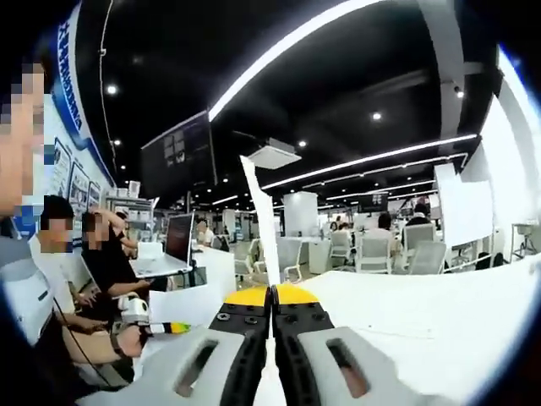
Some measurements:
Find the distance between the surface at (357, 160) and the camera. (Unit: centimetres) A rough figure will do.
392 centimetres

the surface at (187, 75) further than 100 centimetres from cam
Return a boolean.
true

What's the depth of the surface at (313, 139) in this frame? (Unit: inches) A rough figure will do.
135 inches

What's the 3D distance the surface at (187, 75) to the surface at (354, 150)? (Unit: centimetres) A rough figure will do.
376 centimetres

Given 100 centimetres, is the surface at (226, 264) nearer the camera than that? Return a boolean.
false

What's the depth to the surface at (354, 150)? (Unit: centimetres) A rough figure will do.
378 centimetres

